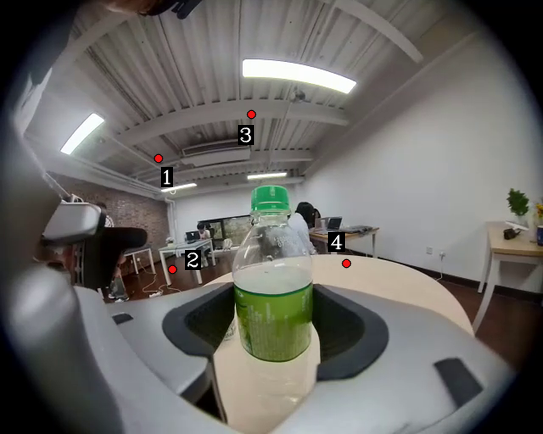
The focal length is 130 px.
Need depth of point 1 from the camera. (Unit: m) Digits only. 2.49
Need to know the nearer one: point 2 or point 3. point 3
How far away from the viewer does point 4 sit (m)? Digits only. 0.66
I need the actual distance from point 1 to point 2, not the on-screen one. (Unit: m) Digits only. 3.09
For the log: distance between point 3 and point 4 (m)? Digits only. 2.28
